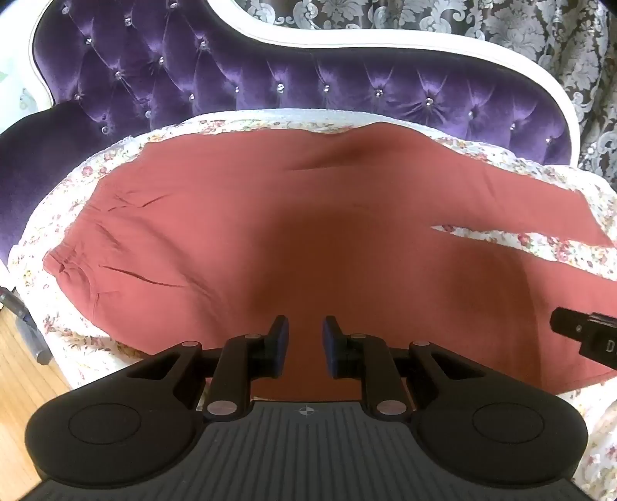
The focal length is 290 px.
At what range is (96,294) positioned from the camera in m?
0.249

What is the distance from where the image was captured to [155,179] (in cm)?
34.8

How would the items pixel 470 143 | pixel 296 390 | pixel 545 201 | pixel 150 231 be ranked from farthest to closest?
1. pixel 470 143
2. pixel 545 201
3. pixel 150 231
4. pixel 296 390

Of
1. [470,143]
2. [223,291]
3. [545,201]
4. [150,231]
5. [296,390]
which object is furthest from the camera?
[470,143]

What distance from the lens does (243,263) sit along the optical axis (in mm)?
265

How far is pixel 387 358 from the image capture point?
8.5 centimetres

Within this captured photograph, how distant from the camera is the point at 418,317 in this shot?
0.768ft

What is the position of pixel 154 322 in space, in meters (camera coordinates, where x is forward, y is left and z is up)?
(0.230, 0.136, -0.056)

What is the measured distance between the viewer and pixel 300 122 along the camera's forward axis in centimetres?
47.2

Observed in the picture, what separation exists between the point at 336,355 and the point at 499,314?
21.8 centimetres

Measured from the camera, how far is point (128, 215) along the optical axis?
314mm

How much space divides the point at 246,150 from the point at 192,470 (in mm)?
409

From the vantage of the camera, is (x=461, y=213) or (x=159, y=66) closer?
(x=461, y=213)

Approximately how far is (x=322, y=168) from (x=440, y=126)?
0.294 meters

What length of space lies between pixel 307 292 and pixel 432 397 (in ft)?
0.619

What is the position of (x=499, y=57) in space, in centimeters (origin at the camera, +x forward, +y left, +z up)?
(35.0, -36.5, 38.4)

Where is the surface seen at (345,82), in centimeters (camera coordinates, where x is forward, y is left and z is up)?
(46.4, -7.4, 33.2)

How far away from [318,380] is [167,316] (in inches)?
5.56

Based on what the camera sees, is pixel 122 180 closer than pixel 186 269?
No

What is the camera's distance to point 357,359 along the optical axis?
9.6cm

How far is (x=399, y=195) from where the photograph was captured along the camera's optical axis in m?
0.331

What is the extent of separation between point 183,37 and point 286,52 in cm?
22.2

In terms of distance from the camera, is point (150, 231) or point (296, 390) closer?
point (296, 390)
